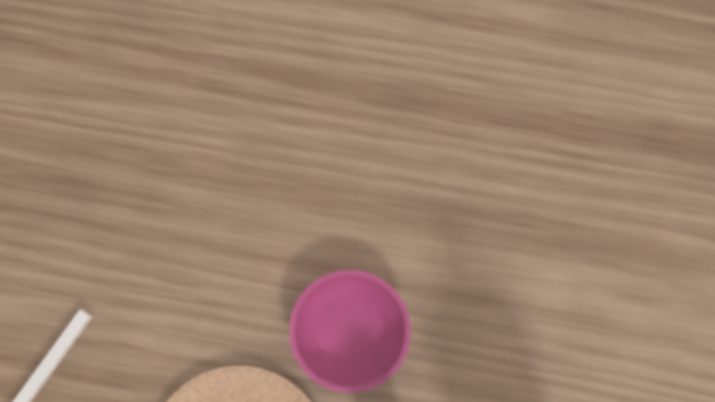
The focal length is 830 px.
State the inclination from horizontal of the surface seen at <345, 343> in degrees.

around 0°

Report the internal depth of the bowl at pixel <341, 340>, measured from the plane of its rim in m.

around 0.025 meters

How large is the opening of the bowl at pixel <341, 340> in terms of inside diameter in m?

around 0.078 meters

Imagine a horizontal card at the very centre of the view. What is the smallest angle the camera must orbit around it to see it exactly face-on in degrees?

around 6°

